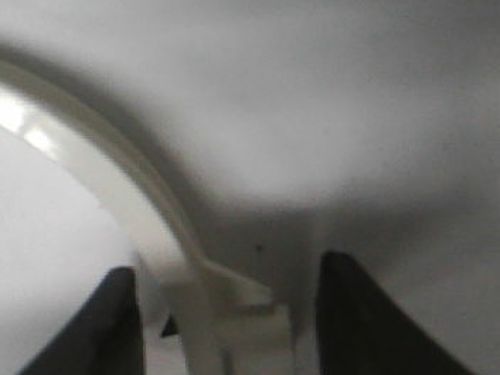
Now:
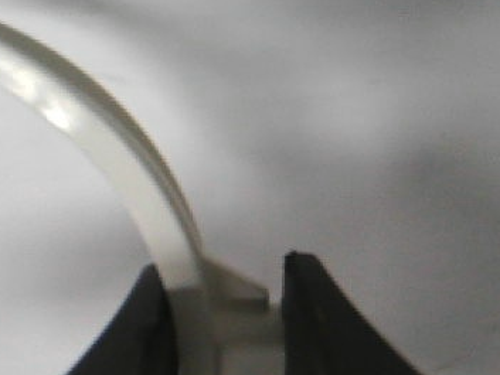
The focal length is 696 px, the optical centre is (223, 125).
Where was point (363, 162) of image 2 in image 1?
out of view
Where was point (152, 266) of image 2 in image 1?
on the gripper
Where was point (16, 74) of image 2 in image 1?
moved
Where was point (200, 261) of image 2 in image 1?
moved
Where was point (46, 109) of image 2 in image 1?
moved
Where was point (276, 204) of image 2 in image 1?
out of view
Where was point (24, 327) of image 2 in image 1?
out of view
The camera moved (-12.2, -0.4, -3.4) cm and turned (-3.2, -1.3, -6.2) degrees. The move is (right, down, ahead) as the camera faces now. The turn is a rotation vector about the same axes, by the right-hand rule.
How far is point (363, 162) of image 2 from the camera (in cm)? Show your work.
Same point in image 1: out of view, so can't triangulate
Depth ≈ 16.3 cm
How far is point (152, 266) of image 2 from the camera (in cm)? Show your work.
Same point in image 1: it moves with the camera, so can't triangulate
Depth ≈ 11.0 cm
